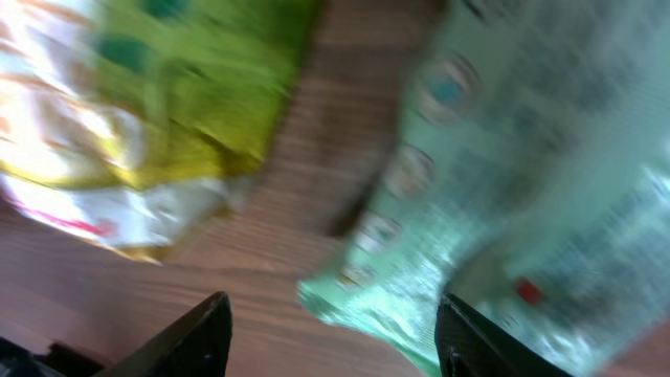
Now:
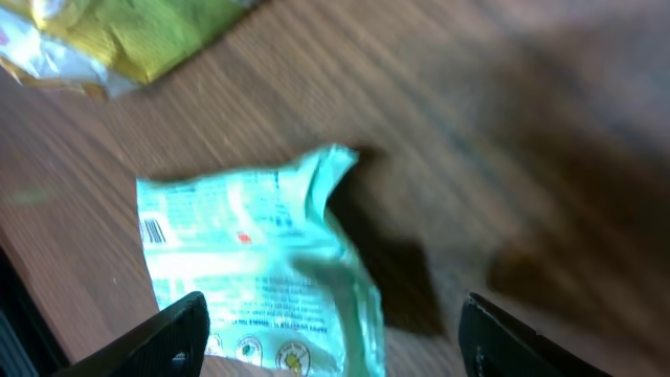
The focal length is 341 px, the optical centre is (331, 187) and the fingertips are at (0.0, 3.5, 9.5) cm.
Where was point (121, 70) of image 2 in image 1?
[234, 170]
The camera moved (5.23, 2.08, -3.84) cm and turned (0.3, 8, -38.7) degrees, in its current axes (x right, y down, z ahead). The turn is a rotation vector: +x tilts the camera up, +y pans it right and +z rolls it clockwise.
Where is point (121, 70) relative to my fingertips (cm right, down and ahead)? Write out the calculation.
Match in image 1: (234, 170)
Lens distortion: small
Corrected for the turn = (234, 170) rotated by (-0.3, -8, 38.7) degrees = (217, 96)
Shift in x = 217 - 121 = 96 px
Pixels from centre = 217 - 331 = -114 px
Depth = (focal length * move right - pixels from centre * move ahead) / shift = (341 * 5.23 - (-114) * (-3.84)) / 96 = (1783.43 - 437.76) / 96 = 1345.67 / 96 = 14.0 cm
Right of the camera = (x - centre x) * depth / focal length = (121 - 331) * 14.0 / 341 = -8.6 cm
Down from the camera = (y - centre y) * depth / focal length = (70 - 187) * 14.0 / 341 = -4.8 cm
Offset = (right, down, depth) - fingertips = (-8.6, -4.8, 14.0) - (0.0, 3.5, 9.5) = (-8.6, -8.3, 4.5) cm
Would the fingertips close on that exact spot? no
